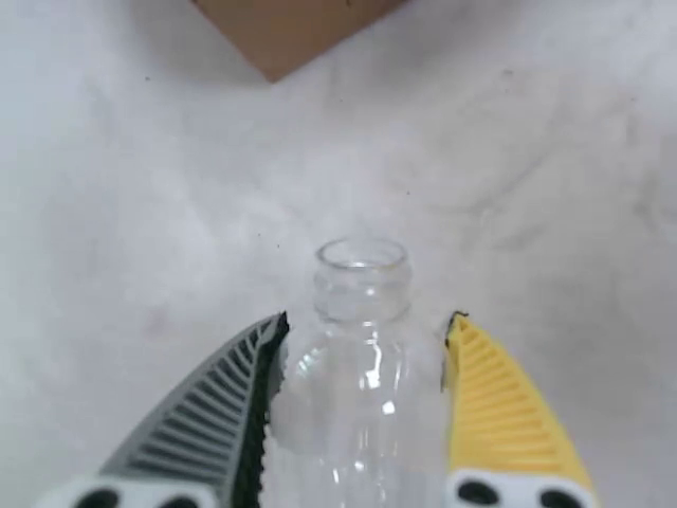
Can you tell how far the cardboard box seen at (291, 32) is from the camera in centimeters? 14.4 cm from the camera.
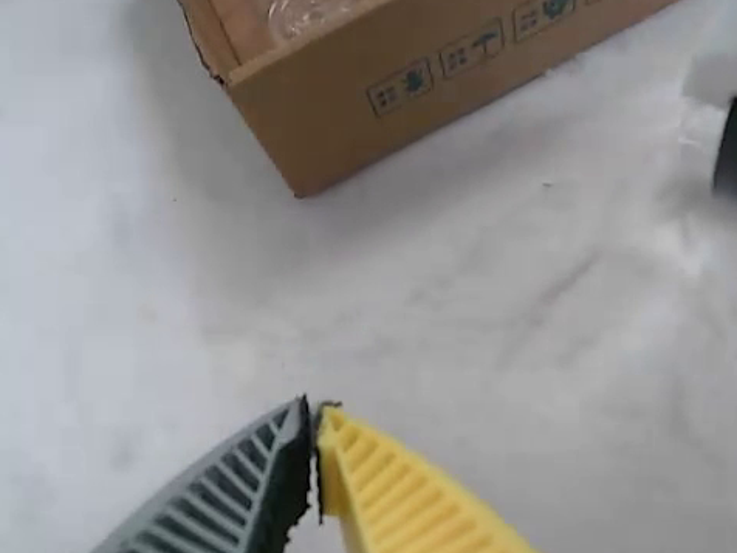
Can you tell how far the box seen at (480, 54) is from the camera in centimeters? 20.7 cm from the camera.
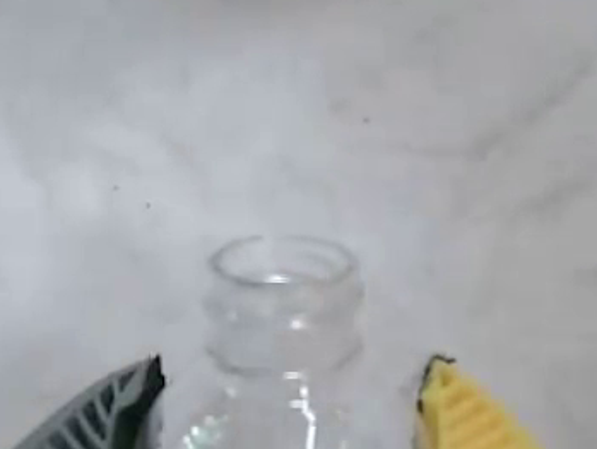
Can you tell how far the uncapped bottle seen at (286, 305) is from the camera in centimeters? 15.0 cm from the camera.
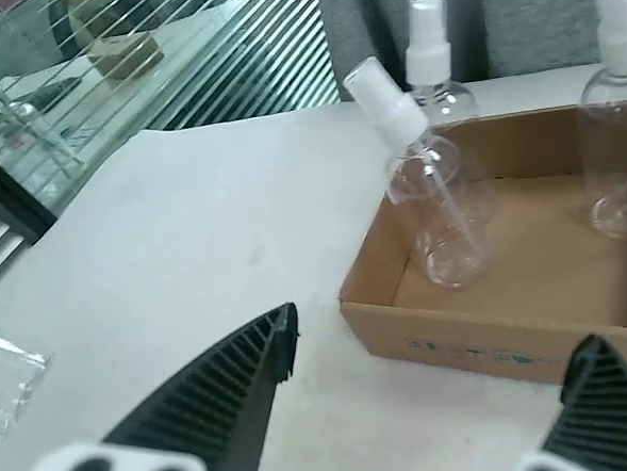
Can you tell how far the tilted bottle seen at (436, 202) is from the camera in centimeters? 25.0 cm from the camera.
